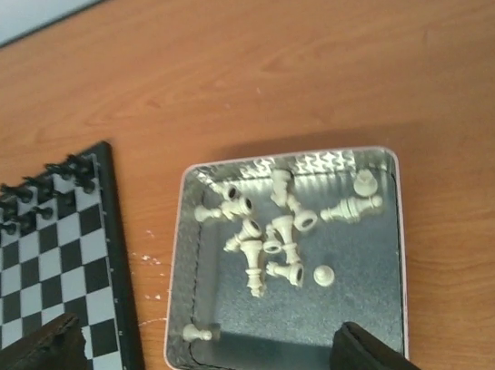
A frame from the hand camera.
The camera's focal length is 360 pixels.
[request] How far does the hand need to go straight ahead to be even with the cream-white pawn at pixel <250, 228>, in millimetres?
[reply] About 194 mm
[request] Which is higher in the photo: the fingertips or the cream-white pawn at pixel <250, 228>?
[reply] The cream-white pawn at pixel <250, 228>
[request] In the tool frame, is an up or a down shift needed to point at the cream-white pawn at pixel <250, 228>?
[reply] Down
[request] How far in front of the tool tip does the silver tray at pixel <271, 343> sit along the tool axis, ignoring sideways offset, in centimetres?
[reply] About 13.8 cm
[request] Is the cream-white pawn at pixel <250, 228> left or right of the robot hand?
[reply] Right
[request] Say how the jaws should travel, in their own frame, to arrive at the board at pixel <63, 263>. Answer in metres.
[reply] 0.164 m to the left, 0.159 m down, 0.250 m forward
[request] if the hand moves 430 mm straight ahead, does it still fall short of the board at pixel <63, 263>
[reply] No
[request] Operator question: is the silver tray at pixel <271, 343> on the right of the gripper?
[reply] Yes
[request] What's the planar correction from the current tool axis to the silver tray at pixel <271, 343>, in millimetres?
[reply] 49 mm to the right, 156 mm down
